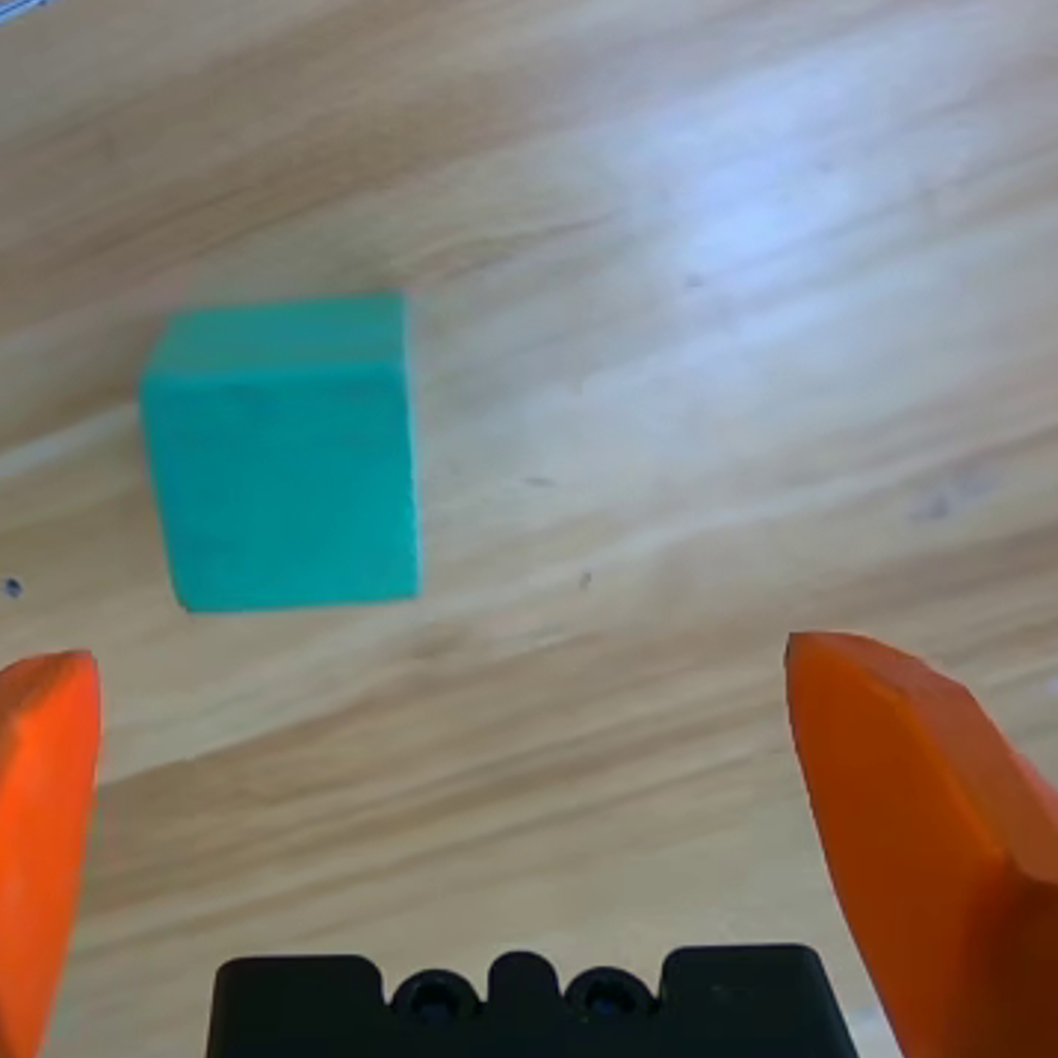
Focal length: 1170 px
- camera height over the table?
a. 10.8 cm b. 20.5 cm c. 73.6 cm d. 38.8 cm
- b
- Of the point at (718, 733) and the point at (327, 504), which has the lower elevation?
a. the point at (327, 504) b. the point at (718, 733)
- b
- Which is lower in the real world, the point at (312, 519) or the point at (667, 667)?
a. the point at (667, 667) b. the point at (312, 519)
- a
